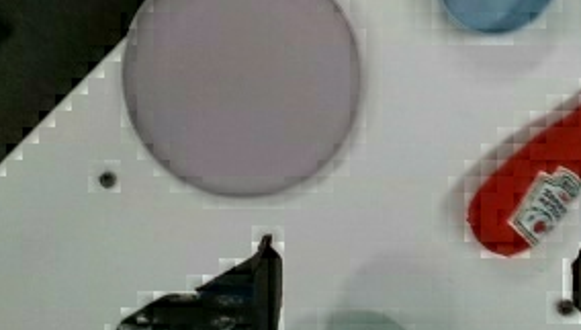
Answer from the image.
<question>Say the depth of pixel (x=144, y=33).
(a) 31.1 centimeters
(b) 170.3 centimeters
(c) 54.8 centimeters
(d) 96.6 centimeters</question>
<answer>(c) 54.8 centimeters</answer>
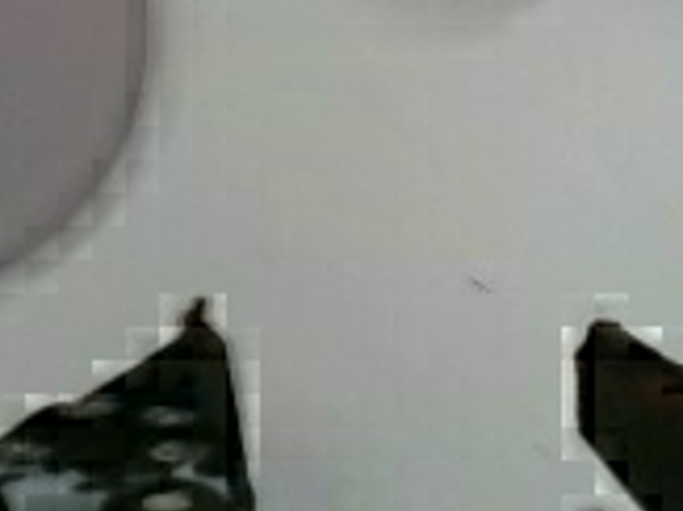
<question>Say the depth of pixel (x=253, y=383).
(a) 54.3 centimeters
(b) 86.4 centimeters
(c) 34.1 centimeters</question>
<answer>(a) 54.3 centimeters</answer>
